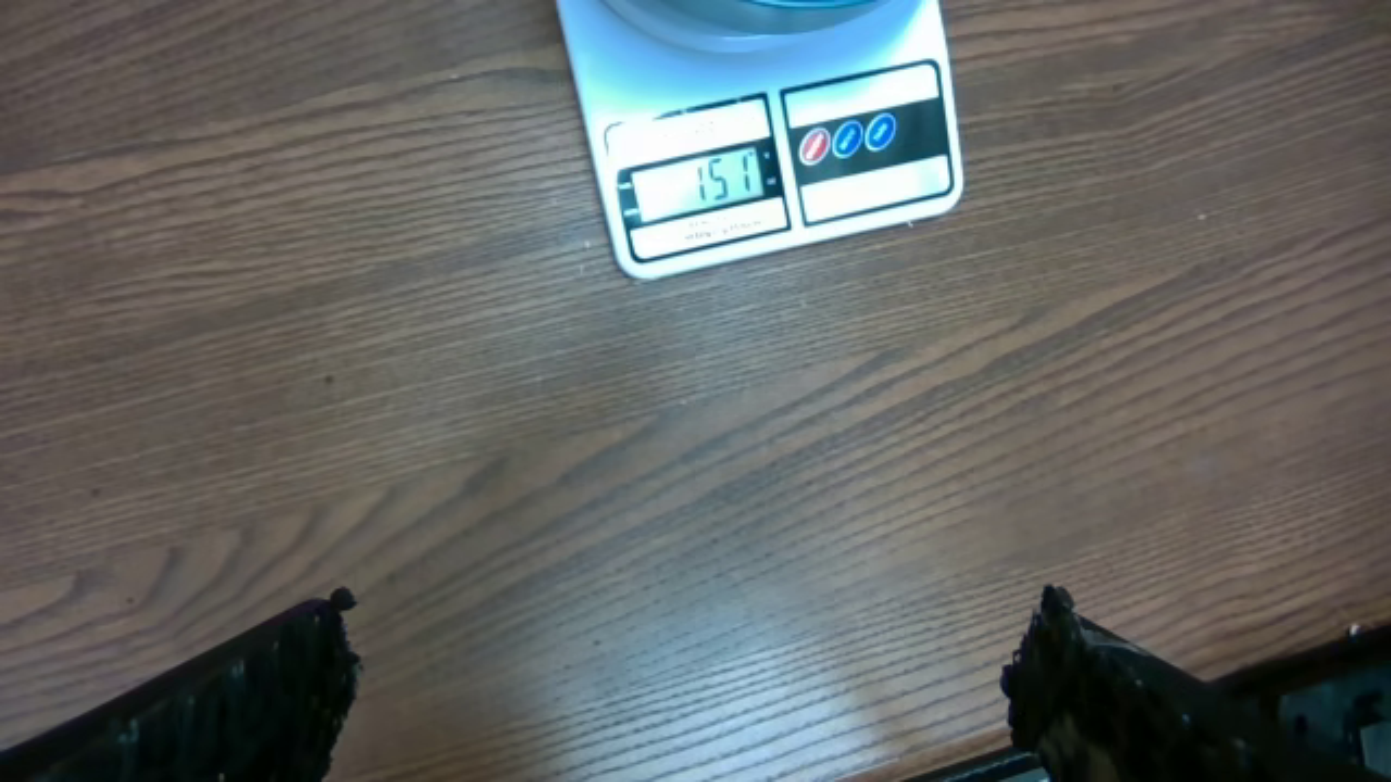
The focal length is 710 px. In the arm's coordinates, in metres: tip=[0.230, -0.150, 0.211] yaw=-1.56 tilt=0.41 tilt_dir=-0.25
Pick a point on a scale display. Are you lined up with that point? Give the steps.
Scale display: at (718, 181)
Going straight down, the gripper lands at: (639, 437)
Gap right in the picture ≈ 0.031 m
Gap up in the picture ≈ 0.110 m
Picture right, in the arm's axes = (cos(yaw), sin(yaw)) = (cos(-1.56), sin(-1.56)) = (0.011, -1.000)
Picture up, in the arm's axes = (-sin(yaw), cos(yaw)) = (1.000, 0.011)
Move = gap right × picture right + gap up × picture up = 0.031 × (0.011, -1.000) + 0.110 × (1.000, 0.011) = (0.110, -0.030) m
Target = tip + move = (0.230, -0.150) + (0.110, -0.030) = (0.340, -0.180) m
Distance to move = √(0.110² + (-0.030)²) = 0.114 m
Lined up (within 0.02 m)? 0.114 ≥ 0.02, so no
